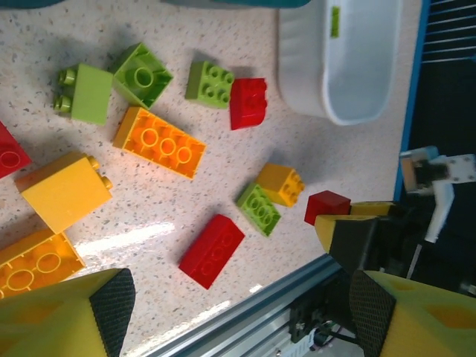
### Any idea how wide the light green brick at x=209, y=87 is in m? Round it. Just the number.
0.04

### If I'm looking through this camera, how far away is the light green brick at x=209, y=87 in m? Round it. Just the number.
0.23

